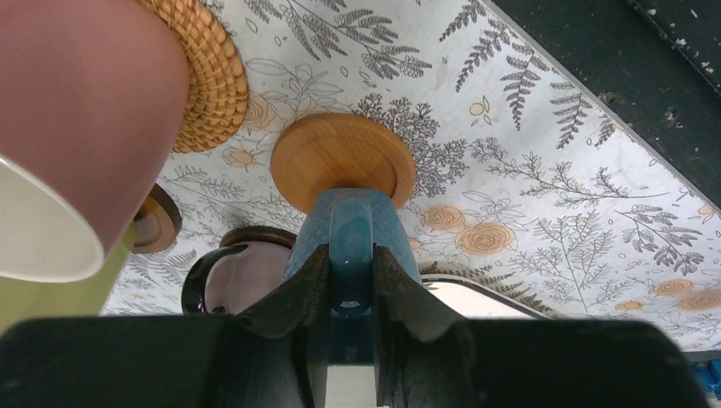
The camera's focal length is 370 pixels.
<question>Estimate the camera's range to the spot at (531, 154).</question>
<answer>21.2 centimetres</answer>
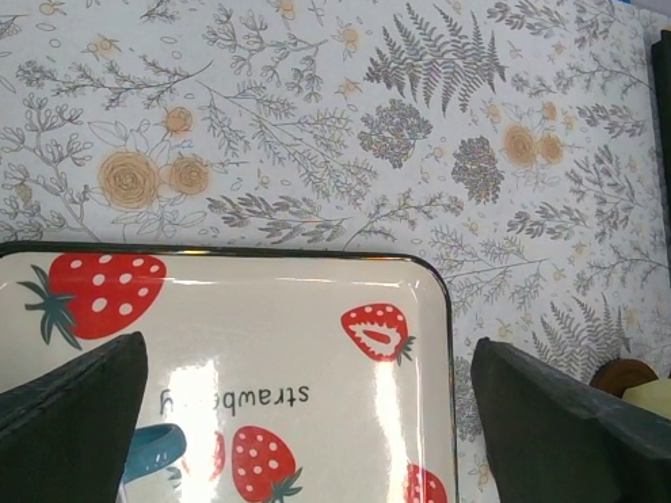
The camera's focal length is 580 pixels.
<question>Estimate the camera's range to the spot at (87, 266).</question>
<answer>36.1 centimetres</answer>
